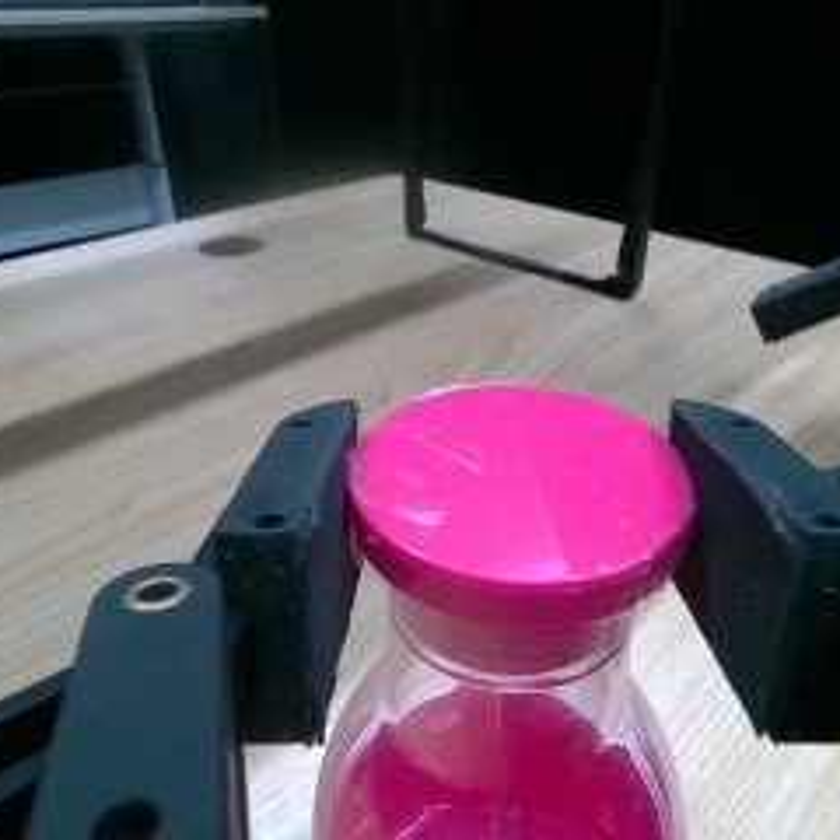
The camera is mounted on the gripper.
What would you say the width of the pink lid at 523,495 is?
1.4 inches.
